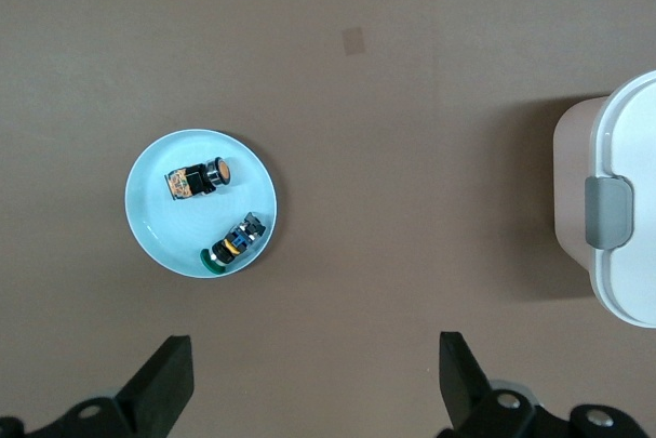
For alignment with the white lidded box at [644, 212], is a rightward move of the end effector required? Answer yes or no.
Yes
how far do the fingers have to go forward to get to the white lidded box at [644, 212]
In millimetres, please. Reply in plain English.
For the fingertips to be even with the white lidded box at [644, 212], the arm must advance 203 millimetres.
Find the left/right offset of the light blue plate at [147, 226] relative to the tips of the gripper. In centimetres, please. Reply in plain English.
The lateral shift required before the jaws line up with the light blue plate at [147, 226] is 24.1 centimetres left.
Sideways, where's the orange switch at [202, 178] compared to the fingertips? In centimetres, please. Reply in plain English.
Measured left/right from the fingertips, the orange switch at [202, 178] sits 15.7 centimetres left.
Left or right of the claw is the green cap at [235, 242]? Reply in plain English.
To reach the green cap at [235, 242], the hand has to go left.
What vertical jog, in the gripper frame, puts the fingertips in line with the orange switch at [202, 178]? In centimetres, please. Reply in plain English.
The TCP, moving up or down in the gripper's frame to center on the orange switch at [202, 178], needs to go 3.8 centimetres up.
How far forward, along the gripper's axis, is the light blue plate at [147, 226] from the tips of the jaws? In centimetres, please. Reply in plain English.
Looking down the gripper's axis, the fingertips are behind the light blue plate at [147, 226] by 36.4 centimetres.
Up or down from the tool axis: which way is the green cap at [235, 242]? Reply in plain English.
To aim directly at the green cap at [235, 242], the end effector must shift, in its own frame, down.
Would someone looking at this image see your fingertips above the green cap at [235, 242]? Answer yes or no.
No.
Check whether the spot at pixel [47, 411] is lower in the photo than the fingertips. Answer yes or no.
Yes.
